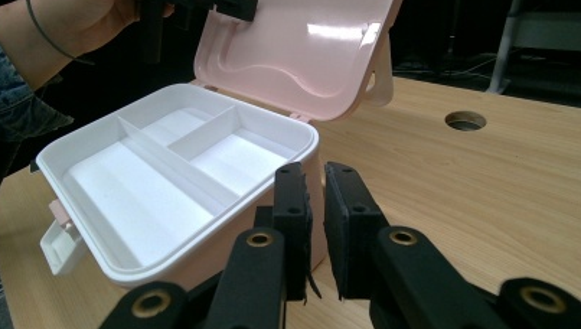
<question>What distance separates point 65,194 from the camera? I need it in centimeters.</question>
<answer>21.4 centimeters</answer>
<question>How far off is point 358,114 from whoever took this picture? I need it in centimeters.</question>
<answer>48.1 centimeters</answer>
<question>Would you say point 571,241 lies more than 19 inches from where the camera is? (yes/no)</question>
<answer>No</answer>
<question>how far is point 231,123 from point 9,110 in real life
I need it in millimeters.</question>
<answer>214 millimeters</answer>
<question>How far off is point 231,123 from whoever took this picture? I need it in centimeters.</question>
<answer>28.6 centimeters</answer>
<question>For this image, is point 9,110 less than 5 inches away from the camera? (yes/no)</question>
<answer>No</answer>
